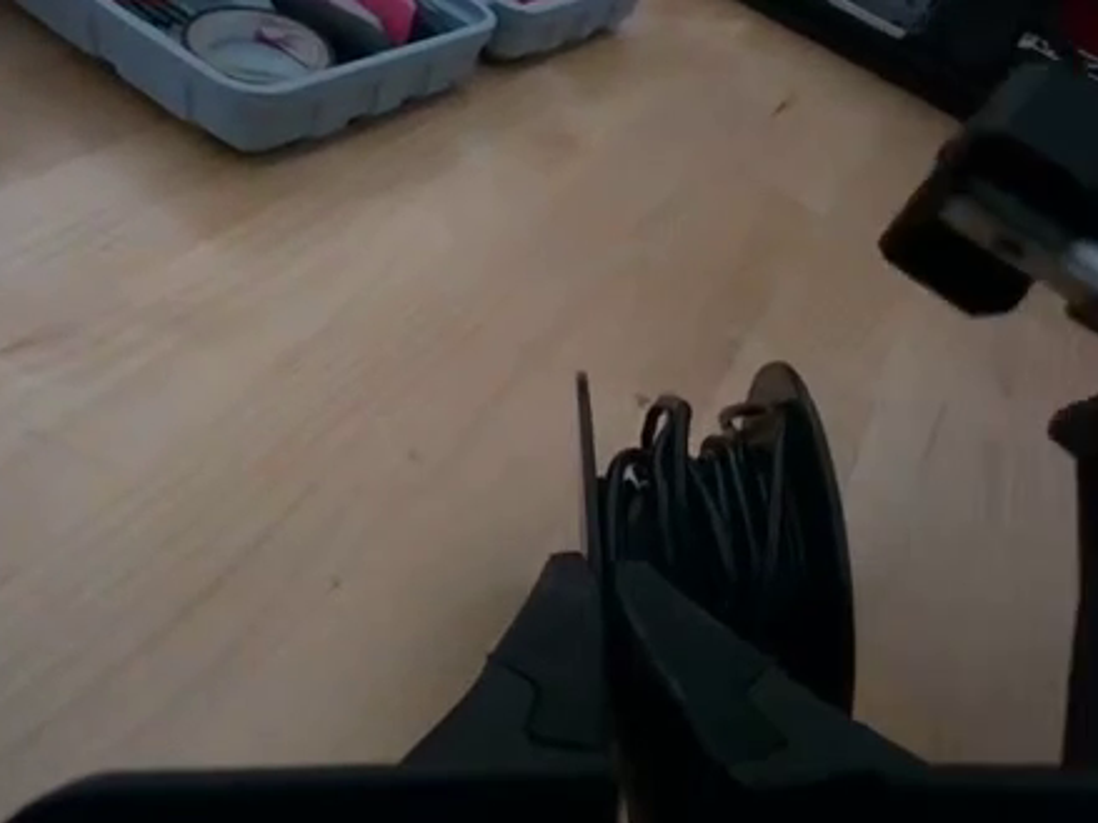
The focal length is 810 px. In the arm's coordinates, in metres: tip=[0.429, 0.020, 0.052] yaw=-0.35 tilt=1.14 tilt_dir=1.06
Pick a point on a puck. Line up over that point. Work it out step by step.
Puck: at (759, 564)
Where the gripper would land: (492, 753)
Offset right in the image ≈ 0.026 m
Offset up in the image ≈ 0.011 m
Image right, in the arm's axes = (cos(yaw), sin(yaw)) = (cos(-0.35), sin(-0.35)) = (0.939, -0.343)
Image up, in the arm's axes = (-sin(yaw), cos(yaw)) = (0.343, 0.939)
Move = offset right × image right + offset up × image up = 0.026 × (0.939, -0.343) + 0.011 × (0.343, 0.939) = (0.028, 0.001) m
New position = tip + move = (0.429, 0.020) + (0.028, 0.001) = (0.457, 0.021) m
Length of the move = √(0.028² + 0.001²) = 0.028 m
Lined up to begin with (within 0.02 m)? 0.028 ≥ 0.02, so no
